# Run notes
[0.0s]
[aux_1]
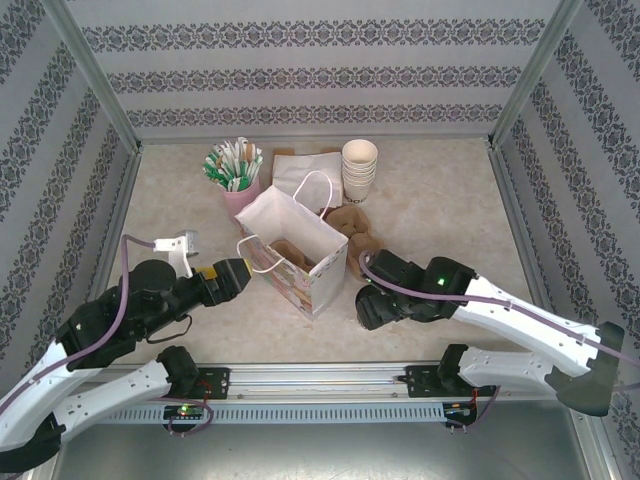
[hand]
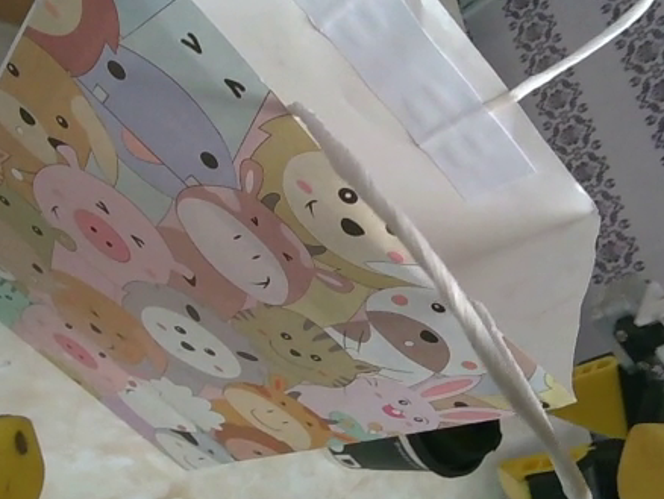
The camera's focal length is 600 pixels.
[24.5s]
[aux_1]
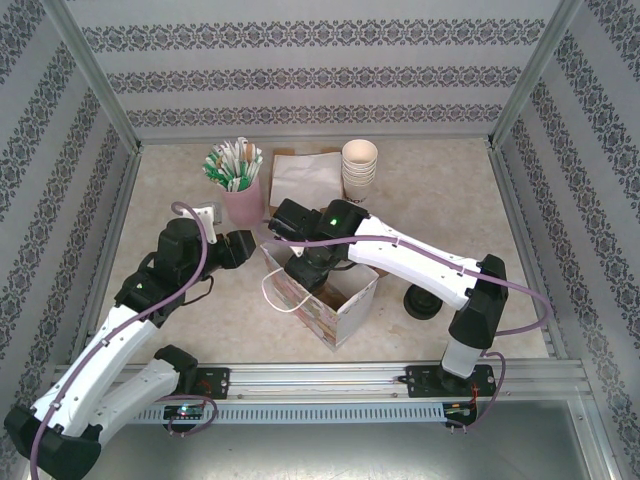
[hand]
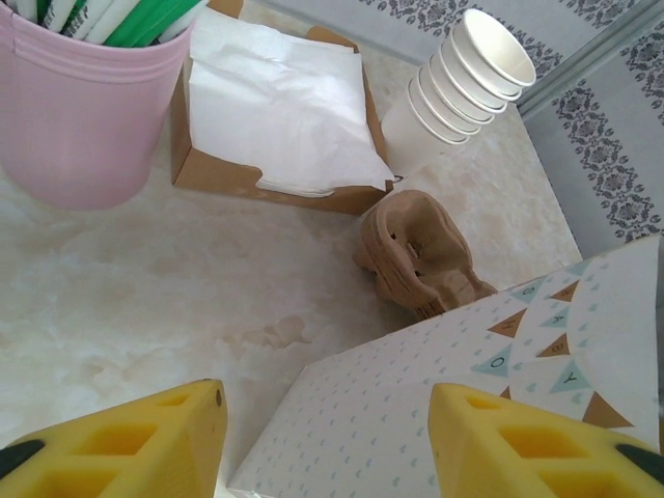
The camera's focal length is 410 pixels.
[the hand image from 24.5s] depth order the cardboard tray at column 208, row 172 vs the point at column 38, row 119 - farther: The cardboard tray at column 208, row 172
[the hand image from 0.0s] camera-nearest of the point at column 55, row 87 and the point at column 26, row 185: The point at column 55, row 87
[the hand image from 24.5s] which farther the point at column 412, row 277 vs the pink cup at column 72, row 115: The point at column 412, row 277
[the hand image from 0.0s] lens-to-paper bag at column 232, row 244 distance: 7.9 inches
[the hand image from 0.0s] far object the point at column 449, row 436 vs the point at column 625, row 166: The point at column 625, row 166
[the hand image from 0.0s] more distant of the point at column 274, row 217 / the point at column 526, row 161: The point at column 526, row 161
